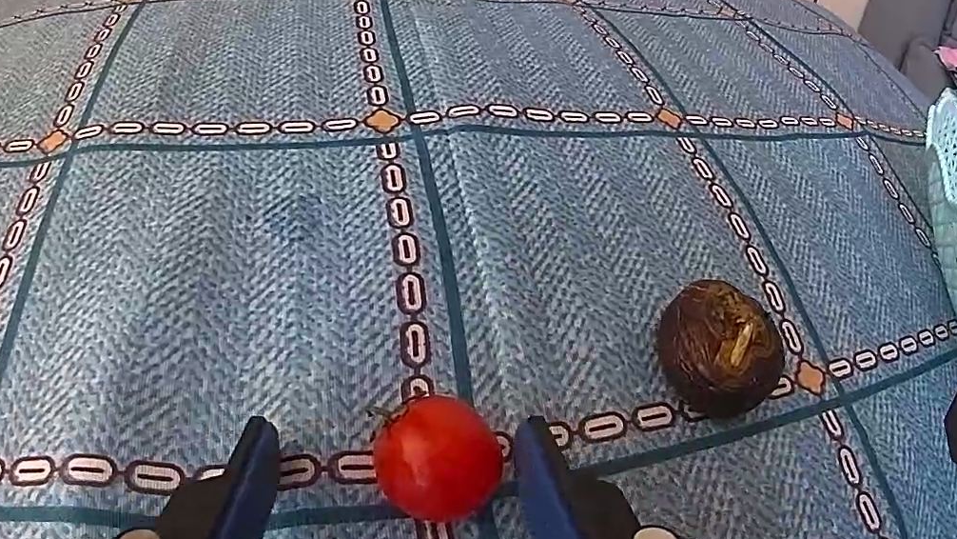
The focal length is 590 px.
If the small red tomato at (439, 457) were pushed sideways until it fit snugly against the dark brown fruit at (720, 348), which way would it travel in the photo, left or right?
[A] right [B] left
Answer:
[A]
Scrolling through this picture from its lower end, which of the small red tomato at (439, 457) or the dark brown fruit at (720, 348) do you come across first?
[A] the small red tomato [B] the dark brown fruit
Answer:
[A]
If this photo were printed on thin paper and viewed through the back against a light, would the dark brown fruit at (720, 348) appear to the right or left of the small red tomato at (439, 457)?
[A] left [B] right
Answer:
[A]
A scan reads the image's pixels row by row starting from the top. Which does it reach first, the small red tomato at (439, 457) or the dark brown fruit at (720, 348)?
[A] the dark brown fruit [B] the small red tomato
Answer:
[A]
